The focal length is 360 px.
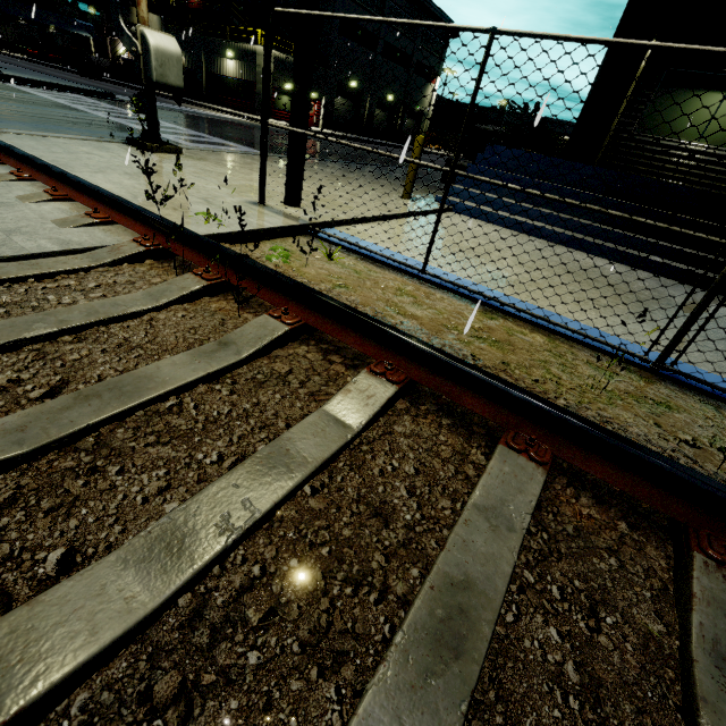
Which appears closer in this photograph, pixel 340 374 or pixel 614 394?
pixel 340 374

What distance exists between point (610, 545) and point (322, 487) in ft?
3.89

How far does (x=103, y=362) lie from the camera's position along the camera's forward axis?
1792 mm

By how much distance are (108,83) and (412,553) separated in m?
51.2

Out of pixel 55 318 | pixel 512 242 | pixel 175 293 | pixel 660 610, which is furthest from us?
pixel 512 242

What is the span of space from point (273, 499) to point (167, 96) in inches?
1733

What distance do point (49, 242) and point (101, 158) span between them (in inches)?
151

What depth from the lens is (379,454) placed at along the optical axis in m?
1.62

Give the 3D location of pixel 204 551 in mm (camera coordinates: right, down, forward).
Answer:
(-479, 571, 1098)

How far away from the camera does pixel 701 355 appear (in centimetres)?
365

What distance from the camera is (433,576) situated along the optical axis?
1166mm

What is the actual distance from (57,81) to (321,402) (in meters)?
27.3

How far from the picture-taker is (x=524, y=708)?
973 mm

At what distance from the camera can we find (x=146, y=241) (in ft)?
9.36

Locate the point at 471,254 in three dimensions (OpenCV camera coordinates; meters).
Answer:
(1.58, -1.58, 5.31)

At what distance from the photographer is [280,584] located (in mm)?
1119

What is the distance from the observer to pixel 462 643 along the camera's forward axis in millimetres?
1023

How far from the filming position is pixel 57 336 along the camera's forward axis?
1.88 m

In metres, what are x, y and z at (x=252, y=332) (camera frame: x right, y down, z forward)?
(-0.65, -0.18, 2.12)

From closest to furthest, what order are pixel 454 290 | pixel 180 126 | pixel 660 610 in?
pixel 660 610, pixel 454 290, pixel 180 126

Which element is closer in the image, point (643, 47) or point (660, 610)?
point (660, 610)

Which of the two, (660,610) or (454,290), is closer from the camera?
(660,610)

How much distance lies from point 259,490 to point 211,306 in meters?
1.54
